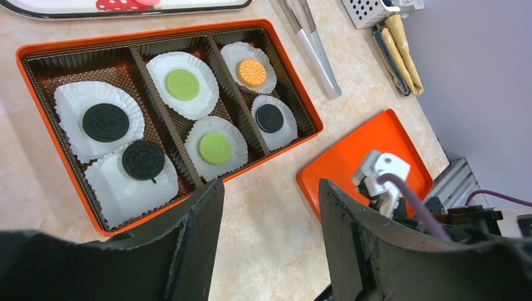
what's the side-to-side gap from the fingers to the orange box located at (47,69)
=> 239 mm to the left.
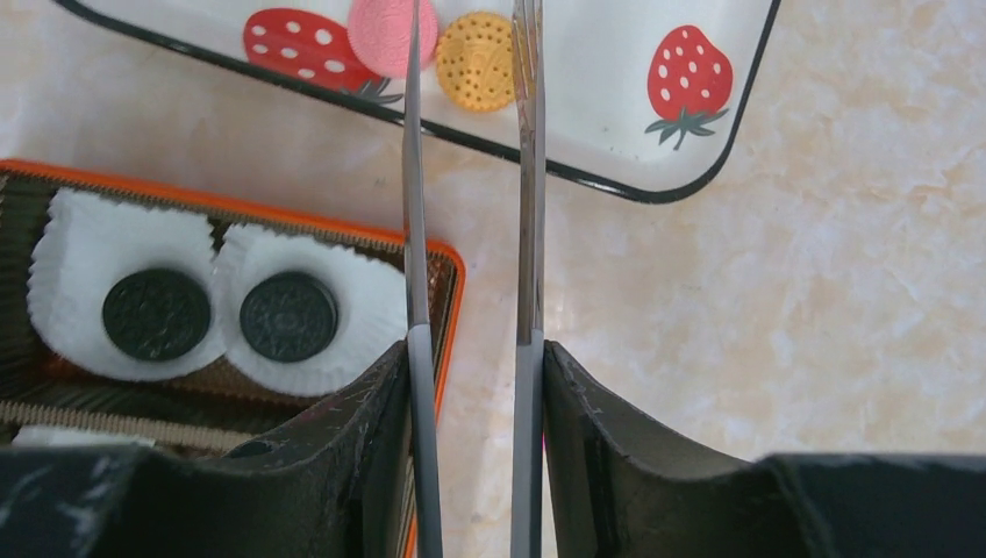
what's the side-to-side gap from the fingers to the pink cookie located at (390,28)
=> 47 mm to the left.
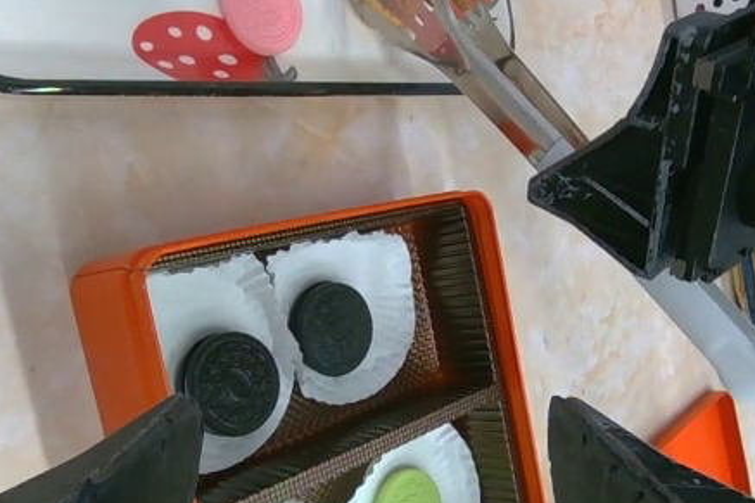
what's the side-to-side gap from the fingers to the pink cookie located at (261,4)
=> 53 mm to the left.
